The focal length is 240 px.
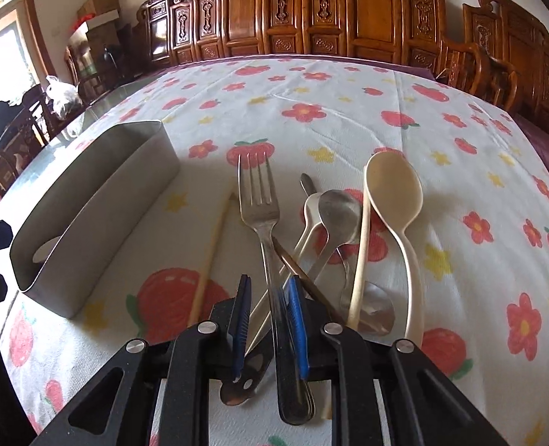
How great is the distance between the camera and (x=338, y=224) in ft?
0.479

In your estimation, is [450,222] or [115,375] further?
[450,222]

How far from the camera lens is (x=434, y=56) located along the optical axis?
2.231 feet

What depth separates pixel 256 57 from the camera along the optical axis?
97.5 cm

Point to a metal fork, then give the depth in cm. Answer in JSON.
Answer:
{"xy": [259, 205], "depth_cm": 18.0}

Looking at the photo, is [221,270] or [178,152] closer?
[221,270]

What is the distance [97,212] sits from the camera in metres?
0.146

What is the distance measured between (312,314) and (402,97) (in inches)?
14.83

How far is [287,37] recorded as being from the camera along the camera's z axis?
0.934 metres

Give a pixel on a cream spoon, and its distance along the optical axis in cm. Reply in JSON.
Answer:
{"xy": [393, 193], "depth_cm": 15.8}

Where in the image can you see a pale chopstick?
(361,257)

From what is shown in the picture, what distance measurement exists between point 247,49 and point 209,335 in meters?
1.407

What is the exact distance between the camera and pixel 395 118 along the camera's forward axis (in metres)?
0.259

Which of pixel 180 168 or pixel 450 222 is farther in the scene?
pixel 180 168

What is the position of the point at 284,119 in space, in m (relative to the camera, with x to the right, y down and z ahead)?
(0.012, -0.129, 0.272)

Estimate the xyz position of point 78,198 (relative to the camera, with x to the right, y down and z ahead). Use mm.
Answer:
(-239, -31, 212)

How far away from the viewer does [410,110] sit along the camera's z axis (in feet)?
0.902

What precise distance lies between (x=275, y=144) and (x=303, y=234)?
0.392 ft

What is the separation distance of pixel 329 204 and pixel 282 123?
0.156m

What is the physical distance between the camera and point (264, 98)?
12.75 inches
